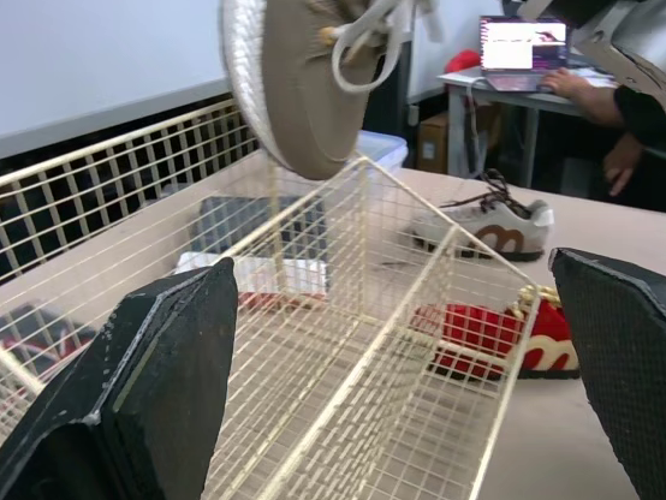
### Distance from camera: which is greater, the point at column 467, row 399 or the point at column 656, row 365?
Of the point at column 467, row 399 and the point at column 656, row 365, the more distant from the viewpoint is the point at column 467, row 399.

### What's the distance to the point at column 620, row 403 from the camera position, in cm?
The distance from the camera to the point at column 620, row 403 is 7.5 cm.

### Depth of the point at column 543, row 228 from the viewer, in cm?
The distance from the camera to the point at column 543, row 228 is 51.9 cm.

